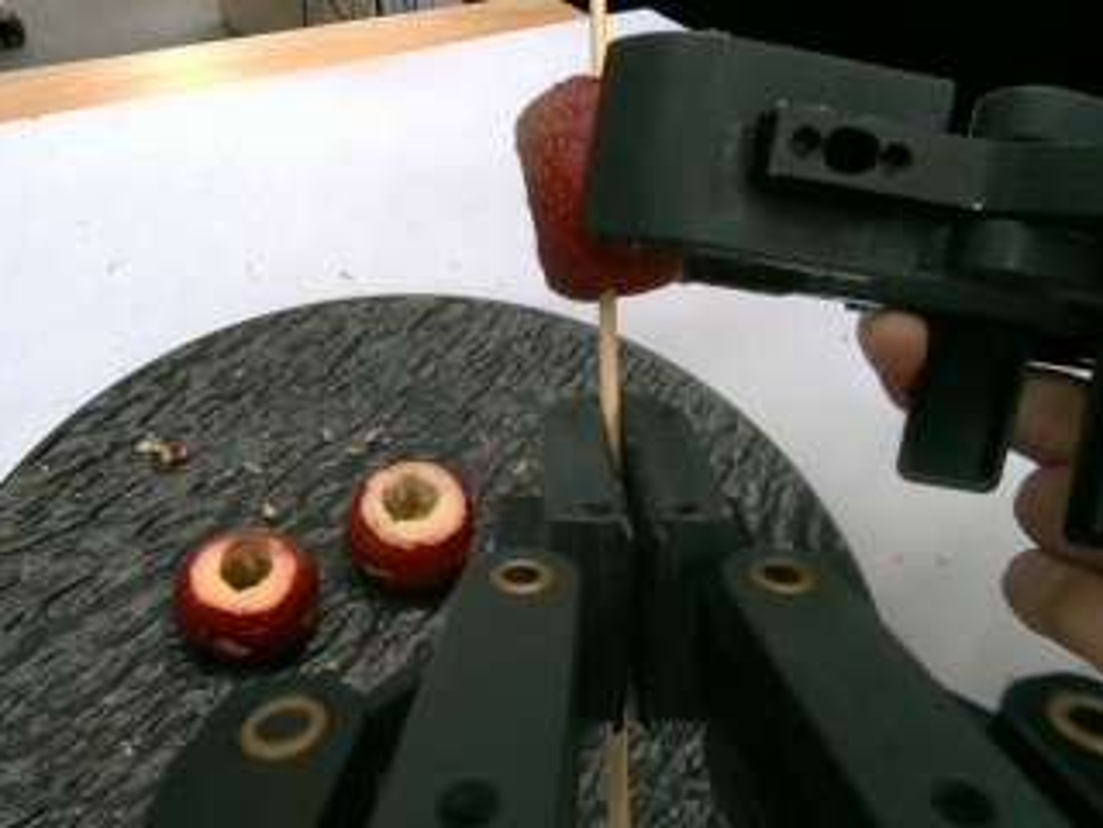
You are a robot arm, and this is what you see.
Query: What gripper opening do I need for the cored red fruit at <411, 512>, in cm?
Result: 3.0 cm
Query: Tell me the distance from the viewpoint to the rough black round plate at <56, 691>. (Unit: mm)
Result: 148 mm
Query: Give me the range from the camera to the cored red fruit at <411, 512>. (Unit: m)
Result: 0.179 m
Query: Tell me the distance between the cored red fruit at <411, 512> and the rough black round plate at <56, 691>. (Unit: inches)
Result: 3.1 in
